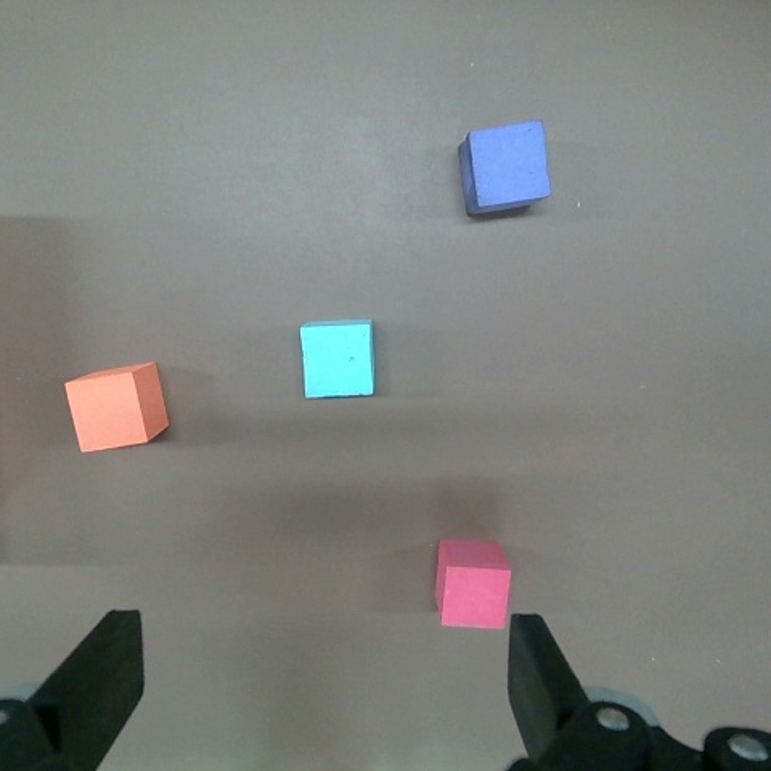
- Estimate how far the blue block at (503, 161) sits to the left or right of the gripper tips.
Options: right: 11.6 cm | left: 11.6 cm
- right: 11.6 cm
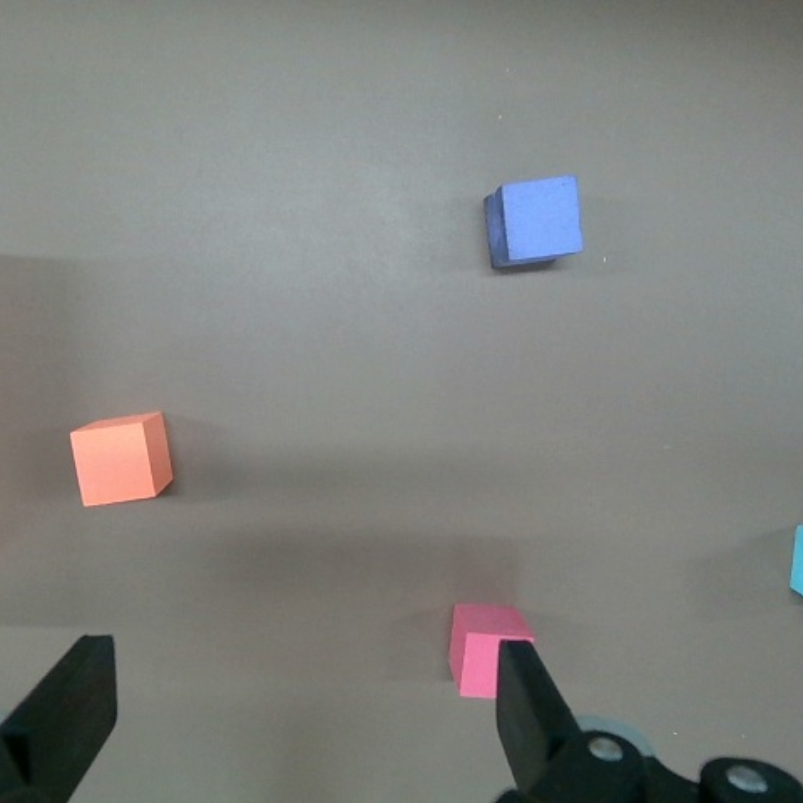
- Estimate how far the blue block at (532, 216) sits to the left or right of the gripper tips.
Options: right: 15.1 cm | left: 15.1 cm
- right: 15.1 cm
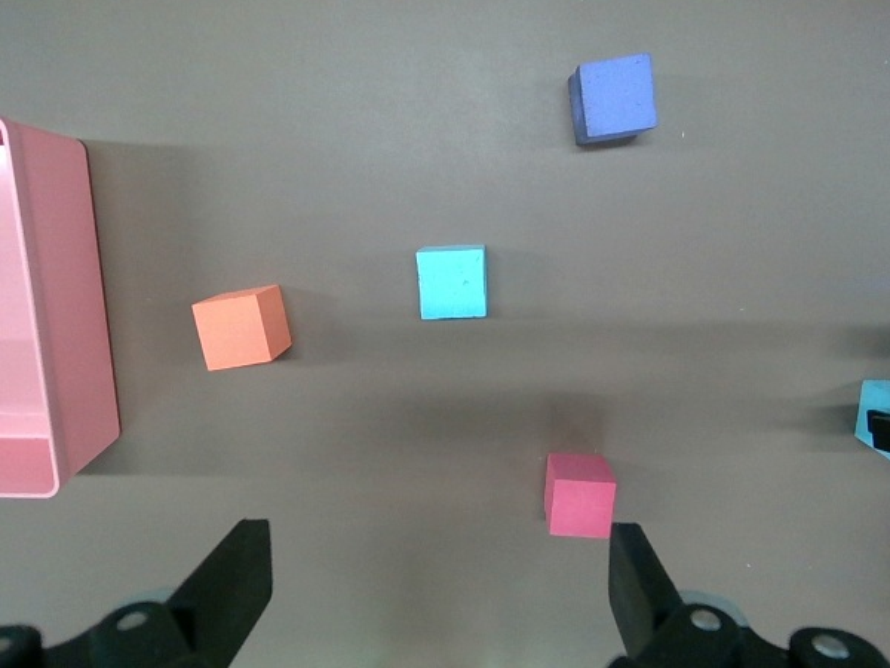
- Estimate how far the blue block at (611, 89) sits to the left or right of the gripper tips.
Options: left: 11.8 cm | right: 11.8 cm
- right: 11.8 cm
